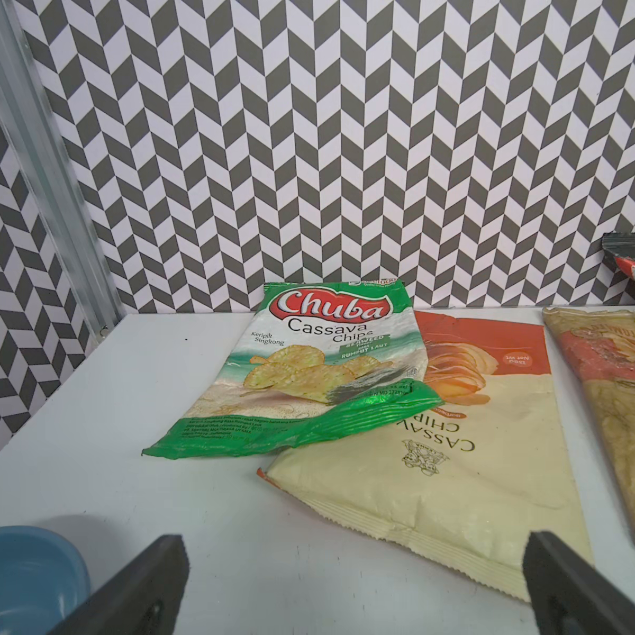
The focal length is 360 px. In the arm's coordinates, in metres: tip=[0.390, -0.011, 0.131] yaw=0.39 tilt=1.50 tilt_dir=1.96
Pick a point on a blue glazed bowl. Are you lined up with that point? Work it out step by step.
Blue glazed bowl: at (2, 580)
Where the gripper would land if lowered vertically: below the image
Error right in the image ≈ -0.190 m
Error up in the image ≈ 0.052 m
Image right, in the arm's axes = (cos(yaw), sin(yaw)) = (cos(0.39), sin(0.39)) = (0.925, 0.380)
Image up, in the arm's axes = (-sin(yaw), cos(yaw)) = (-0.380, 0.925)
Move = error right * image right + error up * image up = -0.190 * (0.925, 0.380) + 0.052 * (-0.380, 0.925) = (-0.196, -0.024) m
Target = tip + move = (0.390, -0.011) + (-0.196, -0.024) = (0.194, -0.035) m
Distance to move = sqrt((-0.196)^2 + (-0.024)^2) = 0.197 m
Lined up (within 0.02 m)? 0.197 >= 0.02, so no
